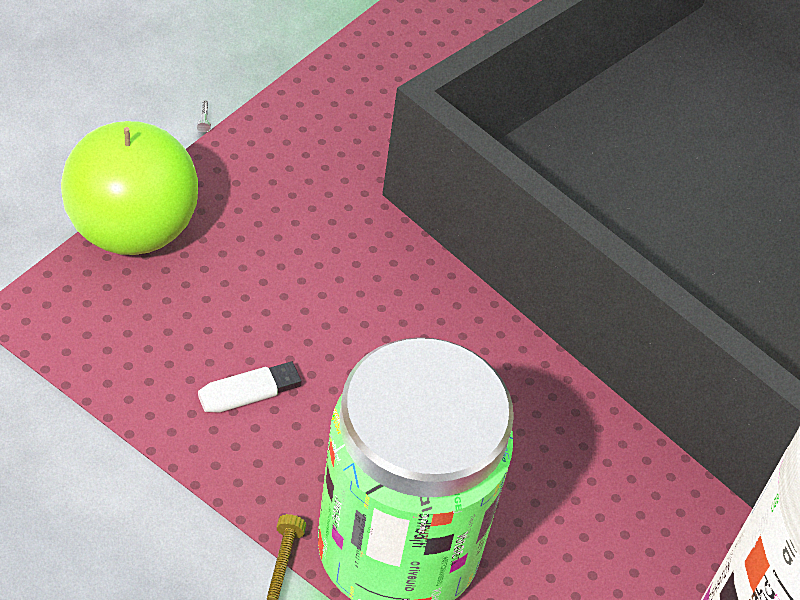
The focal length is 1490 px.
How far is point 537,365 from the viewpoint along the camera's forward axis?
2.297ft

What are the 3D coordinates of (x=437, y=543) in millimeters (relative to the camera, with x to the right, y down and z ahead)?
(14, 92, 562)

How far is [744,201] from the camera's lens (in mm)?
776

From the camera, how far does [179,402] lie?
0.67 meters

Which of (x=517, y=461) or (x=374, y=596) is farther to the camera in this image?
(x=517, y=461)

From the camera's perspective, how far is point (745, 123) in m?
0.81

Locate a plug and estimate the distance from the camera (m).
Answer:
[249, 387], 0.667 m

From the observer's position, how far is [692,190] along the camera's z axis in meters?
0.78

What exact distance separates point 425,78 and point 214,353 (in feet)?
0.54

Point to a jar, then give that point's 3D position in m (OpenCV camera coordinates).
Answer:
(414, 471), at (0.005, 0.061, 0.529)

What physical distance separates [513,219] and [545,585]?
0.548 ft

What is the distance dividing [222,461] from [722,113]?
0.35 m

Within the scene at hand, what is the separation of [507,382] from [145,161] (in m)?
0.20

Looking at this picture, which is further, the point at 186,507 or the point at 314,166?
the point at 314,166

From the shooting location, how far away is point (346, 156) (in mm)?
771

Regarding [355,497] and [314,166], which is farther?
[314,166]

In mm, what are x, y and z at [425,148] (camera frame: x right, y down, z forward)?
(12, -72, 707)

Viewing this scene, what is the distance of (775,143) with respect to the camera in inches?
31.69

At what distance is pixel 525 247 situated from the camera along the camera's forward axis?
0.69 m
